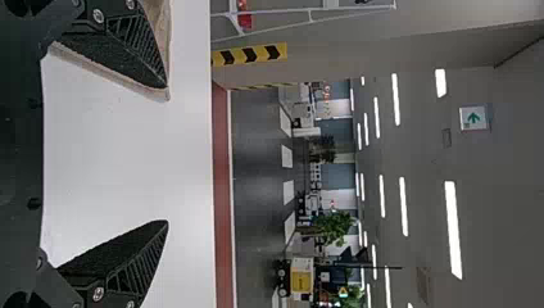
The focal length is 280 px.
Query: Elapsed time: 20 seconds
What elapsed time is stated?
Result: The stated elapsed time is 20 seconds.
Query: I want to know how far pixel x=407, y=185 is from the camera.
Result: approx. 19.0 ft
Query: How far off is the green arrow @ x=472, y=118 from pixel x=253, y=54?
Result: approx. 7.4 ft
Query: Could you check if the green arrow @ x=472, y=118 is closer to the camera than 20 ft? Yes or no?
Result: yes
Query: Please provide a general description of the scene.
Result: The image appears rotated onto its side and shows a large indoor space with a dark floor, rows of bright ceiling lights and some green plants. Two black, ridged gripper fingers extend from the left edge in front of a plain white surface. A yellow and black striped marking and a sign with a green arrow are also visible.
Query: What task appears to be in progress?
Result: No specific task is evident, as the gripper is simply positioned by a white surface with nothing clearly held between its fingers.
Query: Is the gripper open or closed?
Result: The gripper is open.
